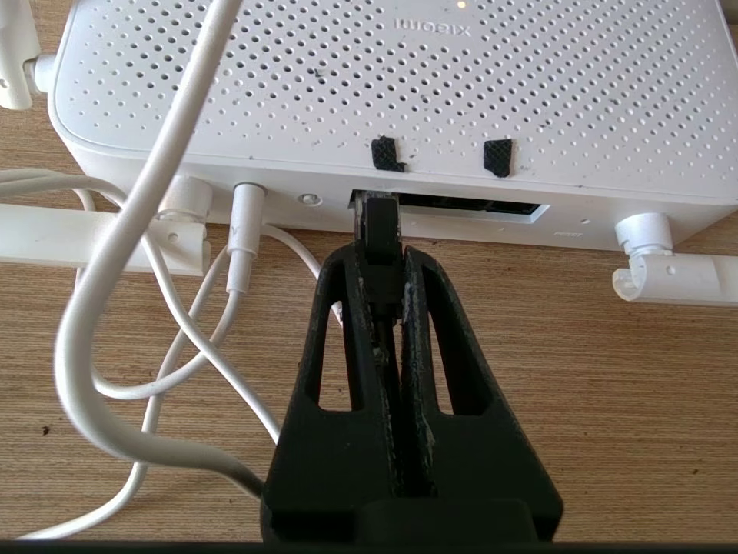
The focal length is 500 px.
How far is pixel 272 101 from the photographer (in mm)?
138

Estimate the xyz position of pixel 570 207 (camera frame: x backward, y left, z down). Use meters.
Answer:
(-0.150, -0.059, -0.020)

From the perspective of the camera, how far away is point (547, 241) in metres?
0.17

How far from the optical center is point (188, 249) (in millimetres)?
130

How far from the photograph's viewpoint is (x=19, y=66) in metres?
0.14

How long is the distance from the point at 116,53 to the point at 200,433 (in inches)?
4.33

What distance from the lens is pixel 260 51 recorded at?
143mm

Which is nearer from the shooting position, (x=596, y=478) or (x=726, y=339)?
(x=596, y=478)

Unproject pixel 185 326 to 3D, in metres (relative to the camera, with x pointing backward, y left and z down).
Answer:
(-0.124, 0.048, 0.013)

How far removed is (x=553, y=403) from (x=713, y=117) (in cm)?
9.9

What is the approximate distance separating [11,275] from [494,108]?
0.501 ft

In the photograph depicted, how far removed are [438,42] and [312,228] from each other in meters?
0.07

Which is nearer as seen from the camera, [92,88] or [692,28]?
[92,88]

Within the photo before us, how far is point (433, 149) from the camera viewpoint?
14.0 centimetres

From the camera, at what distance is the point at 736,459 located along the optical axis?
0.508ft

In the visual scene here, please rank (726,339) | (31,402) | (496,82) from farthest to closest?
(726,339) > (496,82) > (31,402)

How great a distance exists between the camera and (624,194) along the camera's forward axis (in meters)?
0.14
